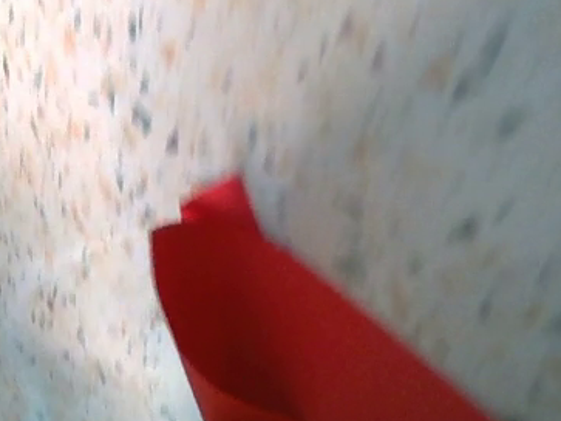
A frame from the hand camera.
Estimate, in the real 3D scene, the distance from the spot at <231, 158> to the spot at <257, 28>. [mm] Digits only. 17
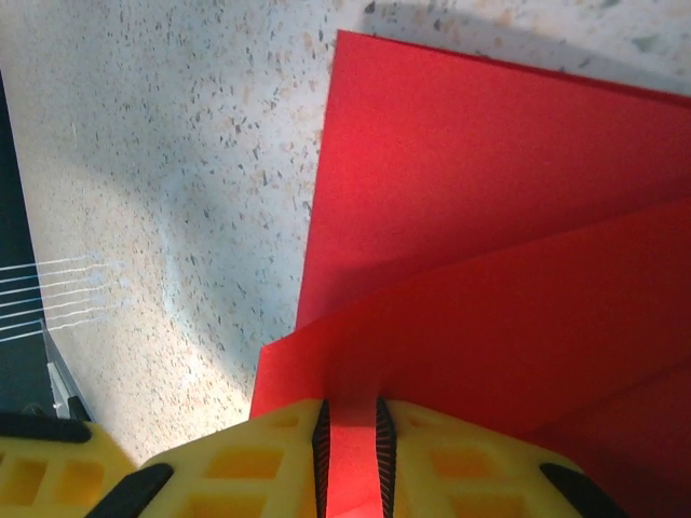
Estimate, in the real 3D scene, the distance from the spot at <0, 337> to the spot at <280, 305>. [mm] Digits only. 703
